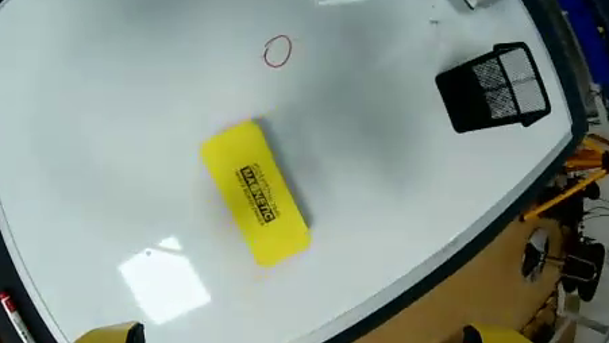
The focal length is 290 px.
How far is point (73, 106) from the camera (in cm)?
19.1
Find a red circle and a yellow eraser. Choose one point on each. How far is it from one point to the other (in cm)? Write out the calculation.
Red circle: at (280, 37), depth: about 23.3 cm
Yellow eraser: at (238, 158), depth: about 20.9 cm
Difference across the image: about 12.6 cm
Depth difference = 23.3 - 20.9 = 2.4 cm
Total distance = sqrt(difference across the image^2 + depth difference^2) = sqrt(12.6^2 + 2.4^2) = 12.8 cm
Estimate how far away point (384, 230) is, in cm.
27.0
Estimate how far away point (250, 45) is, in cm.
22.8
